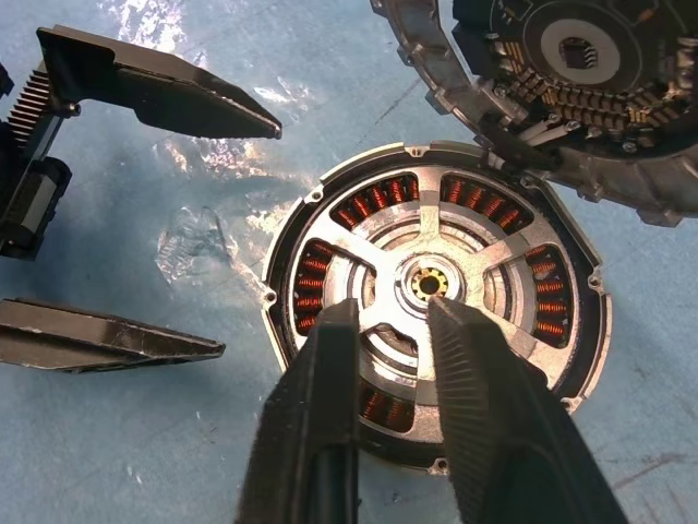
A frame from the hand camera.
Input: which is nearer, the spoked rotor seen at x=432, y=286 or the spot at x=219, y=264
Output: The spoked rotor seen at x=432, y=286
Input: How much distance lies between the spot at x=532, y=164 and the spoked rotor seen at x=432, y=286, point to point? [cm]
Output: 4.5 cm
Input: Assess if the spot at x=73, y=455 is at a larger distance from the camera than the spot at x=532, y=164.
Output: Yep
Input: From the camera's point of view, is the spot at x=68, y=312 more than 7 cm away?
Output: Yep
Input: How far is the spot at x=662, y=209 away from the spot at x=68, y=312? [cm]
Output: 15.2 cm
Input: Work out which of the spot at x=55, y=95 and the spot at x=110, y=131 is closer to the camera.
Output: The spot at x=55, y=95
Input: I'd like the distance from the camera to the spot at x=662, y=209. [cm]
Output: 9.9 cm
